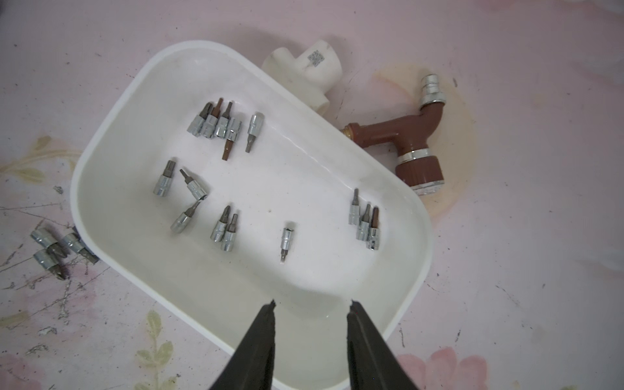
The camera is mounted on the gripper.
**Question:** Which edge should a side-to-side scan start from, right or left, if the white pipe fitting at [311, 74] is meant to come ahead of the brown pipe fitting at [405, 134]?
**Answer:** Left

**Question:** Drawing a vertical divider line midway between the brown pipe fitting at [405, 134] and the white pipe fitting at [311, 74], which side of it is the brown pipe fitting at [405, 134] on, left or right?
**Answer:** Right

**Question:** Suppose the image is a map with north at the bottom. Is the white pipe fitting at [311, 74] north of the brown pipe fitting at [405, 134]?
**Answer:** No

